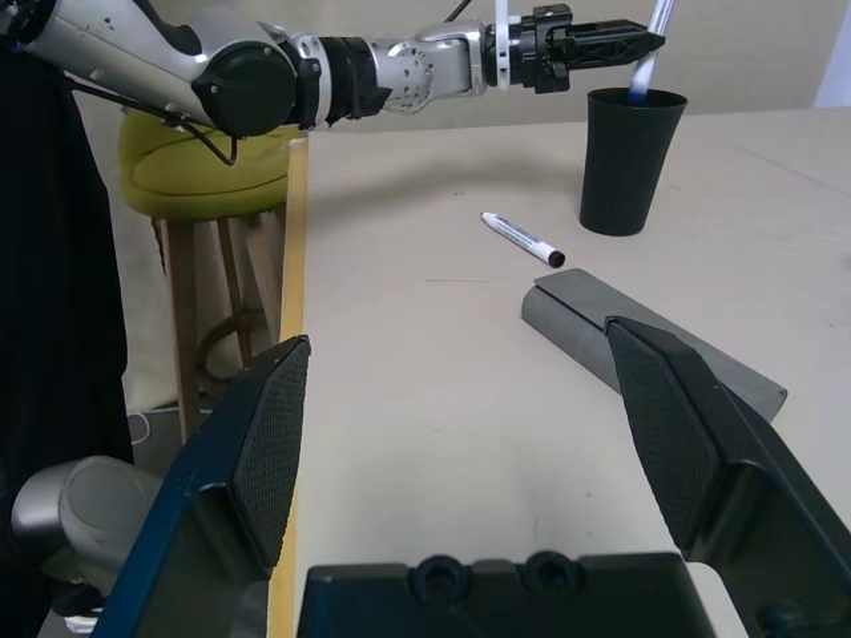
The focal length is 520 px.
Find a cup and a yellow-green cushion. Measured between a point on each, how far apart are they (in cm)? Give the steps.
Cup: at (630, 133), depth ≈ 43.2 cm
Yellow-green cushion: at (176, 180), depth ≈ 83.5 cm
Offset in the image plane ≈ 56.9 cm
Depth offset = 83.5 − 43.2 = 40.3 cm
Total distance = √(offset in the image plane² + depth offset²) = √(56.9² + 40.3²) = 69.7 cm
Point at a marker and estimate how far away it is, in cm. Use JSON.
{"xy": [533, 245], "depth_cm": 45.7}
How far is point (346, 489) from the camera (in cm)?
26.3
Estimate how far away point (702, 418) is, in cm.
8.7
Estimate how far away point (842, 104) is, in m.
1.110
